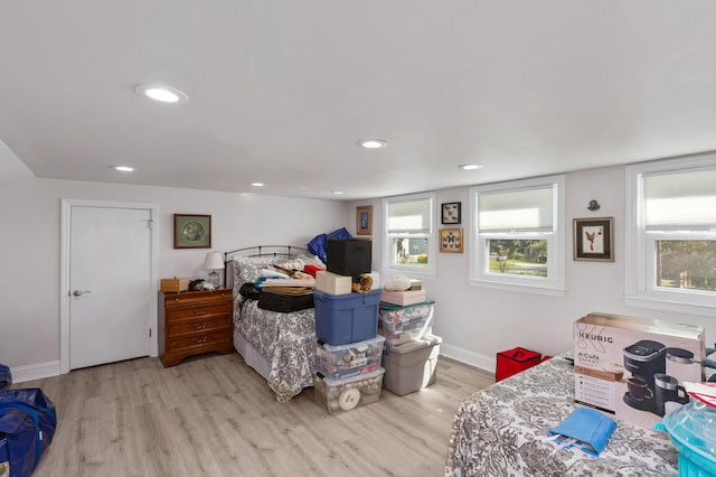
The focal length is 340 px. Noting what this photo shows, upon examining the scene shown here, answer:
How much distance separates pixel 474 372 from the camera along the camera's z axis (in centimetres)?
382

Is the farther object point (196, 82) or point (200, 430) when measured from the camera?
point (200, 430)

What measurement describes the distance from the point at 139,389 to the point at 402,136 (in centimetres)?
346

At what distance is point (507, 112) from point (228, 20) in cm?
129

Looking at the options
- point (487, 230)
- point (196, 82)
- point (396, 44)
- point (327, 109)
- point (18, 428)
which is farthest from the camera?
point (487, 230)

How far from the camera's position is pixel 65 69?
4.08 feet

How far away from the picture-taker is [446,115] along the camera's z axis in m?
1.71

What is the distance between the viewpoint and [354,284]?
10.1 ft

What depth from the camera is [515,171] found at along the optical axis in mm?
3139

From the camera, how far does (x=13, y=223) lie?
3.48 meters

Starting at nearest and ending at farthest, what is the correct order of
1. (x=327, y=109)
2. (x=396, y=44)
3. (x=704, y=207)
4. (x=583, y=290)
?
(x=396, y=44)
(x=327, y=109)
(x=704, y=207)
(x=583, y=290)

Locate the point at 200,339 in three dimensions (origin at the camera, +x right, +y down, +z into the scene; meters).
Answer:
(-1.90, 1.23, 4.13)

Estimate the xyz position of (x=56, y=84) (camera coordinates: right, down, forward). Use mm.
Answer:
(-1203, -614, 1360)

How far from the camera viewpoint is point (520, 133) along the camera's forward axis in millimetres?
1997

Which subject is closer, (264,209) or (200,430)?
(200,430)

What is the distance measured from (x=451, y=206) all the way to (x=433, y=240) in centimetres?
52

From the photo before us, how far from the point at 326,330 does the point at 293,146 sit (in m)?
1.63

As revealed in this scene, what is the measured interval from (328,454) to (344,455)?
0.11 meters

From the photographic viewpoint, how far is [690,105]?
155 centimetres

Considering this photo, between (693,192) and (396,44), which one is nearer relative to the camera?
(396,44)

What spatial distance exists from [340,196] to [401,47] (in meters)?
4.05

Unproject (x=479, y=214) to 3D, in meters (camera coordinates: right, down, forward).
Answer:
(1.42, -0.28, 3.99)

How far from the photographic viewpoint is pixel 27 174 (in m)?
3.29
